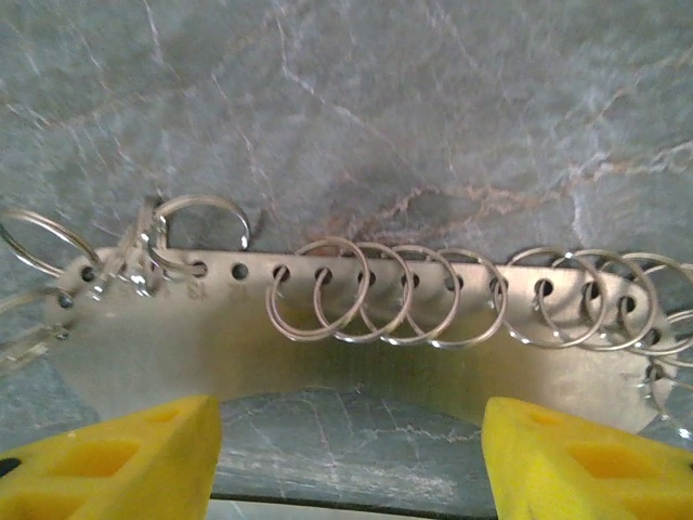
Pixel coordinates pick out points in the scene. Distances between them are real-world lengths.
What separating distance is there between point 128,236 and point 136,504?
65 millimetres

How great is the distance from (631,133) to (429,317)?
6.1 centimetres

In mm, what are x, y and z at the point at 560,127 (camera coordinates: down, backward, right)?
(-29, -94, 47)

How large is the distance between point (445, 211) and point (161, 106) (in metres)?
0.072

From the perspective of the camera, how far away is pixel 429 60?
3.73 inches

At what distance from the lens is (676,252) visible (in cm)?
9.5

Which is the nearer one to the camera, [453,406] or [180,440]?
[180,440]

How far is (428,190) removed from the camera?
9.8 cm

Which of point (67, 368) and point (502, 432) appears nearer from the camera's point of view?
point (502, 432)

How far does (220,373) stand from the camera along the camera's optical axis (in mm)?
106

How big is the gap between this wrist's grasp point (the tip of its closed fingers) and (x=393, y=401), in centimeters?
1.4

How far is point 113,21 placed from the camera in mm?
99

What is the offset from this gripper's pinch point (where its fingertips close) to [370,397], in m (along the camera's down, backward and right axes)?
(-0.001, -0.011, 0.005)

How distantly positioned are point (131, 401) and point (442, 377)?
79 millimetres

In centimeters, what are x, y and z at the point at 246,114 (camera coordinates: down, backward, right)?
(-3.3, -9.9, -2.5)

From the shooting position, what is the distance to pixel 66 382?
0.359 ft

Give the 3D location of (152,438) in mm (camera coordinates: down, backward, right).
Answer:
(31, -71, -34)

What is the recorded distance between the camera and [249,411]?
4.19 inches

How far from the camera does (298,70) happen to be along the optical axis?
97mm

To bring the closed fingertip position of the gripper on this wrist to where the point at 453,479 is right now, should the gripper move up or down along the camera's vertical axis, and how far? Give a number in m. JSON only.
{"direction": "down", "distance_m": 0.020}

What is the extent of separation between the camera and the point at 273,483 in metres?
0.108

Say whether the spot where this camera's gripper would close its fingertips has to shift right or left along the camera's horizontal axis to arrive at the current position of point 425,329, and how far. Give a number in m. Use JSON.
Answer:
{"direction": "right", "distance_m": 0.017}

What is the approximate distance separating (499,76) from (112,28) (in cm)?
9.1

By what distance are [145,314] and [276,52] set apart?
0.233 ft
